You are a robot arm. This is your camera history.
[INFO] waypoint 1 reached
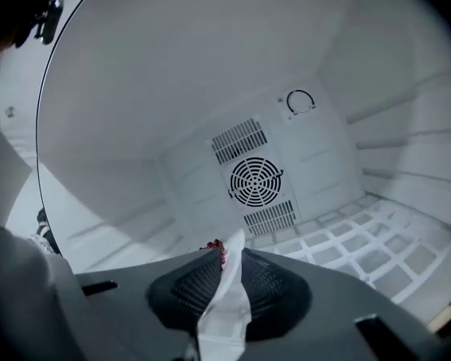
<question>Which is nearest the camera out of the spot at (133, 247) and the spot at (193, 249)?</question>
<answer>spot at (133, 247)</answer>
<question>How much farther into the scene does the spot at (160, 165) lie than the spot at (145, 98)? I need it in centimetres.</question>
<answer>13.2</answer>
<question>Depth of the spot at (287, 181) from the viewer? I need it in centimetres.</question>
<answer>17.8</answer>
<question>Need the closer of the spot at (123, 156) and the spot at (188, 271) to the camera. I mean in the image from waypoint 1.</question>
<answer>spot at (188, 271)</answer>
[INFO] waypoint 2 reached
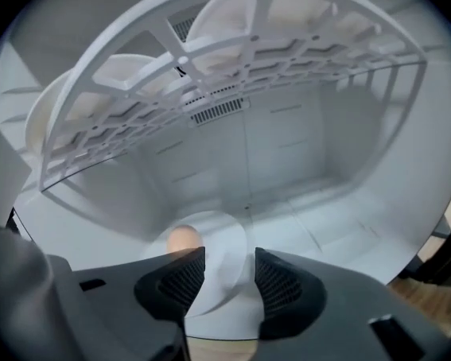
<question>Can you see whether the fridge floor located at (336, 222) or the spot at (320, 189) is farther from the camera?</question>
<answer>spot at (320, 189)</answer>
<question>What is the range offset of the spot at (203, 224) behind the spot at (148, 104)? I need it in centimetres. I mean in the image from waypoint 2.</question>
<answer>11.2</answer>
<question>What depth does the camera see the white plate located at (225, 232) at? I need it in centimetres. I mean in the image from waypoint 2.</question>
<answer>15.8</answer>
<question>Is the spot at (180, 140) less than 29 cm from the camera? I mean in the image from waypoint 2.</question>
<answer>Yes</answer>
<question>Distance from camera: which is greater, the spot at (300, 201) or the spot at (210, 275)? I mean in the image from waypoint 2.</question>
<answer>spot at (300, 201)</answer>
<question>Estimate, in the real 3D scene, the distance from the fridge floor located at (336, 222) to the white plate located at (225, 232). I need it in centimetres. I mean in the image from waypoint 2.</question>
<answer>14.3</answer>
